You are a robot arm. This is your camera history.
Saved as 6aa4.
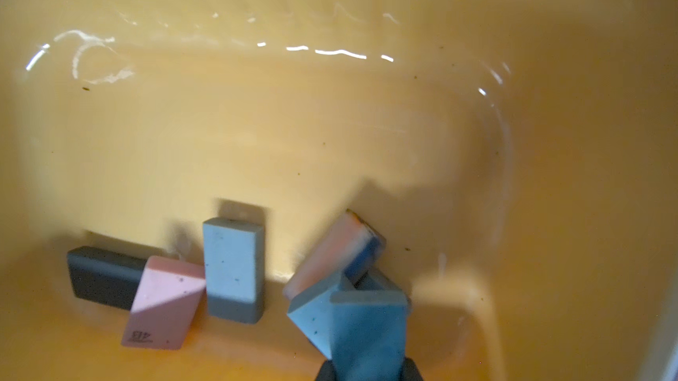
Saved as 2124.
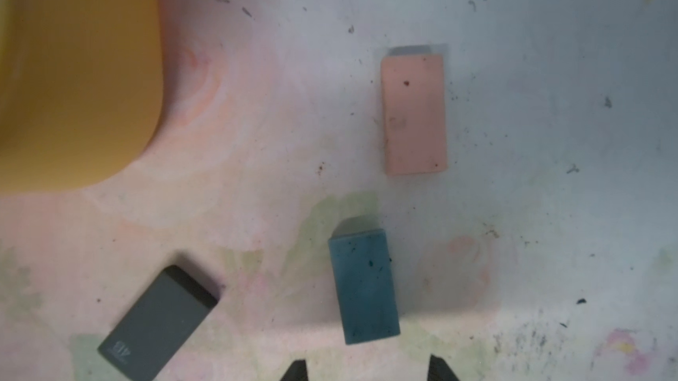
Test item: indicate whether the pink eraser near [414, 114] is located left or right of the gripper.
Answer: right
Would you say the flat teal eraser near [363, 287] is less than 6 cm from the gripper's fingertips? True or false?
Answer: true
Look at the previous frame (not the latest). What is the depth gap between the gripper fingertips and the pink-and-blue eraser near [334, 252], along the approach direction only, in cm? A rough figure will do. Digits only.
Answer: 3
